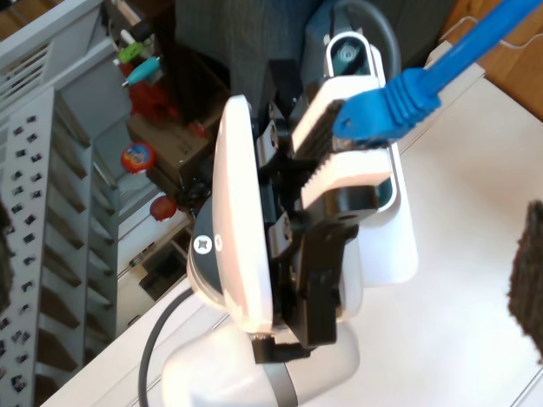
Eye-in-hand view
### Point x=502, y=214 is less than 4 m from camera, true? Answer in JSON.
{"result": true}

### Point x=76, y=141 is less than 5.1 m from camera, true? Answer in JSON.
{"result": true}

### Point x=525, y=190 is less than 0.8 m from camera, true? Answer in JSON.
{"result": false}

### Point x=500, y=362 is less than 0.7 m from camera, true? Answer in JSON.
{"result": false}

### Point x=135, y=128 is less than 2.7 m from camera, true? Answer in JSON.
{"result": false}

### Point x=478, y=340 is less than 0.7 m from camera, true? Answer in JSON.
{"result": false}

